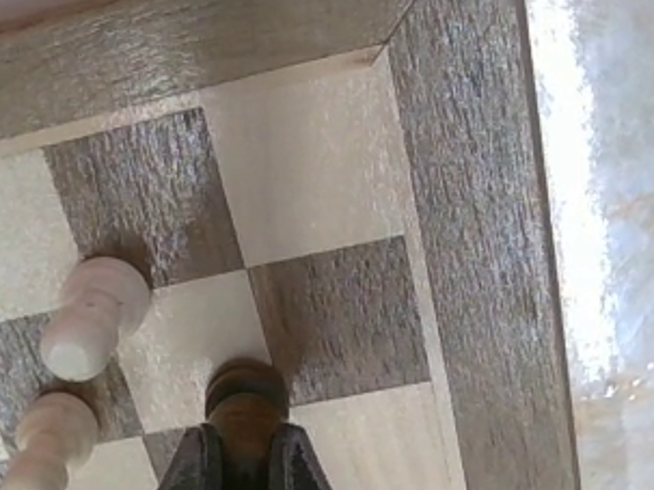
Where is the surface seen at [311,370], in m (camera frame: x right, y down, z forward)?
(-0.003, 0.025, 0.165)

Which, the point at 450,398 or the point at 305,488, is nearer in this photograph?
the point at 305,488

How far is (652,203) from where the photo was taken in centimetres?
18.0

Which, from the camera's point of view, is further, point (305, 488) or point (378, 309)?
point (378, 309)

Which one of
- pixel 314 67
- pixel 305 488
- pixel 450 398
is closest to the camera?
pixel 305 488

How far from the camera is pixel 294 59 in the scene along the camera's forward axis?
14.6 centimetres

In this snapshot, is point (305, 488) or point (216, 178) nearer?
point (305, 488)

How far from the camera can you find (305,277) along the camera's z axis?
0.16m

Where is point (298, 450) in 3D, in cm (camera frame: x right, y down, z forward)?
(-0.4, 3.1, 12.5)

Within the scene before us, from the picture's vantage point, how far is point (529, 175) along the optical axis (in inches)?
6.03

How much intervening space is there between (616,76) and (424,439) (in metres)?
0.08

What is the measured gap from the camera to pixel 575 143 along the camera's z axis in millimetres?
176

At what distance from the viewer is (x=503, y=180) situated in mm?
153

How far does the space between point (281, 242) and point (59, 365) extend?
0.151 feet

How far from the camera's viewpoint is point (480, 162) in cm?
15.2

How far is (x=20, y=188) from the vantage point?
0.15 m

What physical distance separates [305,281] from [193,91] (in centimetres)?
4.0

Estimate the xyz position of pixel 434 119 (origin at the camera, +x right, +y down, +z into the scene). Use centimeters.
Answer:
(1.8, -2.1, 15.0)

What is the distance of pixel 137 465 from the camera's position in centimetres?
17.3

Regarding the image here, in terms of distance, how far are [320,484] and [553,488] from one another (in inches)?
3.24

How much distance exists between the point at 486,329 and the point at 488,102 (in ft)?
0.14

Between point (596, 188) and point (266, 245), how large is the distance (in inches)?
2.79

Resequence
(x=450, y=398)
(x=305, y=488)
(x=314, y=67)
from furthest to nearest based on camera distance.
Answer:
1. (x=450, y=398)
2. (x=314, y=67)
3. (x=305, y=488)
